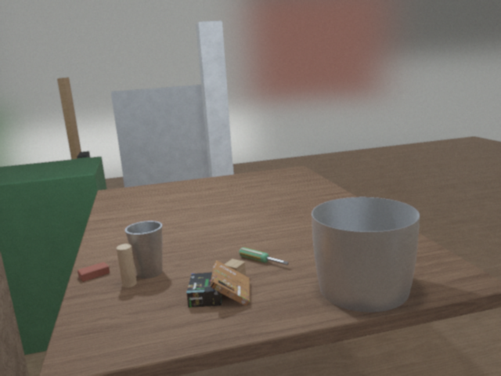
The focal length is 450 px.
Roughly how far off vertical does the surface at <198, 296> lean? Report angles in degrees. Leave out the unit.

1

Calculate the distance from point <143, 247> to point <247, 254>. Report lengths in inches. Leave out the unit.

8.4

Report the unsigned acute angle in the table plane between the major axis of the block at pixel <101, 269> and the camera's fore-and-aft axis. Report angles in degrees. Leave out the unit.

55

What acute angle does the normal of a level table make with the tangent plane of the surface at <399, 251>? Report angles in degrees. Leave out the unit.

2

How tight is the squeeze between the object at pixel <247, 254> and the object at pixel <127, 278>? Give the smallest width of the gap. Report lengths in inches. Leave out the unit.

8.5

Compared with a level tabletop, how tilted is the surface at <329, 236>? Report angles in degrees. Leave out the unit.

89

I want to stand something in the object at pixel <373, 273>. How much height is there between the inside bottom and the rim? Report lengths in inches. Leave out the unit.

5.3

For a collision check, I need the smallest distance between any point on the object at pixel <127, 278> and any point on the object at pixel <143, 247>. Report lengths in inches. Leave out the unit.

0.3

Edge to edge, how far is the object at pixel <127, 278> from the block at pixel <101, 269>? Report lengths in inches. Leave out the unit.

2.5

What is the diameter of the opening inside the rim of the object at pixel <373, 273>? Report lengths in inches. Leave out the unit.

6.8

